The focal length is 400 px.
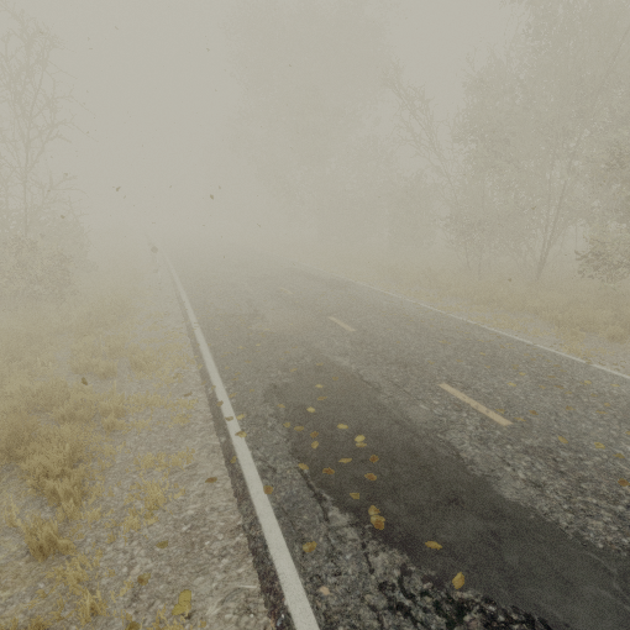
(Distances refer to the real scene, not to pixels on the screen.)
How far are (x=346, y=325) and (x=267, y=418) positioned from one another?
16.1 feet

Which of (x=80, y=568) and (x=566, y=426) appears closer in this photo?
(x=80, y=568)

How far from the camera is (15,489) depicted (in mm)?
4972

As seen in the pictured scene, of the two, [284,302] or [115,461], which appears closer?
[115,461]

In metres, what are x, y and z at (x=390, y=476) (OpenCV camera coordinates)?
(0.91, 1.93, 4.65)

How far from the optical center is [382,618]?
3.06 m

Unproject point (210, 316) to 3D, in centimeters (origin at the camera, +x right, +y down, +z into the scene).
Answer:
(-316, 7, 1210)

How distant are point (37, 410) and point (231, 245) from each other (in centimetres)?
2956

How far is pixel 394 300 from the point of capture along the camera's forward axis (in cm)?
1370

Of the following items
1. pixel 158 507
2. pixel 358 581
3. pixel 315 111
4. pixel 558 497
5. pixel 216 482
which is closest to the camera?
pixel 358 581

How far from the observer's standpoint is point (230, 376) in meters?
7.79

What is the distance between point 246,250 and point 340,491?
28067 millimetres

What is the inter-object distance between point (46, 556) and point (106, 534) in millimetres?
538

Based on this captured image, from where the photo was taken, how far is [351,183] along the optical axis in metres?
34.2

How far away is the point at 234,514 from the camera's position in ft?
14.4

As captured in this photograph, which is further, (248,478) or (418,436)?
(418,436)

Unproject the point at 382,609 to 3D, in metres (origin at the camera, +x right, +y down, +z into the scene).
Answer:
(0.55, 2.39, 3.12)

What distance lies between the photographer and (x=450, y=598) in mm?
3166

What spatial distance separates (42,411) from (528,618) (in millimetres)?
7561

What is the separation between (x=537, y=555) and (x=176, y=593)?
331 centimetres

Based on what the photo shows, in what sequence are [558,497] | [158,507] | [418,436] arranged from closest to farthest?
[558,497]
[158,507]
[418,436]

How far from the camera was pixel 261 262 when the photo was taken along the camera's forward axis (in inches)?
925

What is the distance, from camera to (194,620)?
3277 millimetres
